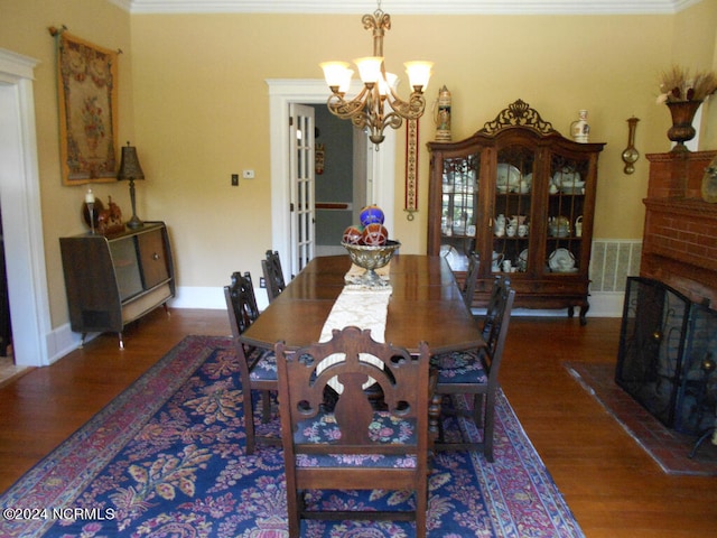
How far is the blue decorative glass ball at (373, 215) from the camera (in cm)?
307.4
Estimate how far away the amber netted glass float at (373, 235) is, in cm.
289.8
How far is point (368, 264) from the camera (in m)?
2.90
